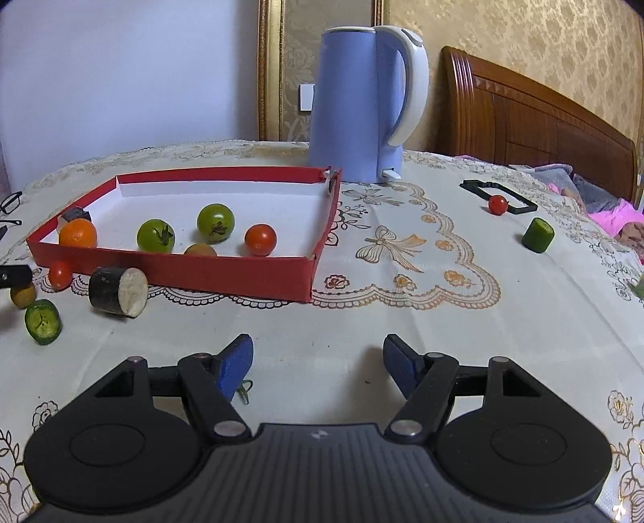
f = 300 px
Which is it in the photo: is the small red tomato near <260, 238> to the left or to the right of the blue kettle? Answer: left
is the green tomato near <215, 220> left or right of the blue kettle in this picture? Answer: left
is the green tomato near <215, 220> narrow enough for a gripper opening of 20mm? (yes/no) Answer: no
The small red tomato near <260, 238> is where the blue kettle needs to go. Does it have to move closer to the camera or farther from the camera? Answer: closer
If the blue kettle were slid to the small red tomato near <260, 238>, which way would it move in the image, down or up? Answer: down
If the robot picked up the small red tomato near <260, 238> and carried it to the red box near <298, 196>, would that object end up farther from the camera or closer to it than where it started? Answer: farther
